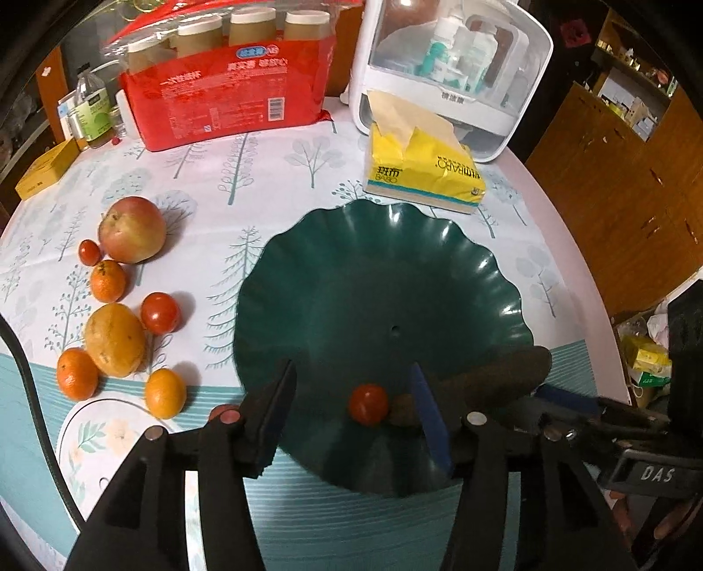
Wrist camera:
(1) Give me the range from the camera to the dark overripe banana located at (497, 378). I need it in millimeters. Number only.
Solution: 156
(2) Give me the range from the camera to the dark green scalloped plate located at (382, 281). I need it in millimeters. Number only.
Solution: 227
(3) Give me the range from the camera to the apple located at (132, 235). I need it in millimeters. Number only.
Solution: 168
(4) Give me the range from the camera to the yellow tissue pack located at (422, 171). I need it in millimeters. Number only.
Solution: 252
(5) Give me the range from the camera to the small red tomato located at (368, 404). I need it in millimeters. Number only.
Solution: 159
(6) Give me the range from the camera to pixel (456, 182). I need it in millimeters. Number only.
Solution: 257
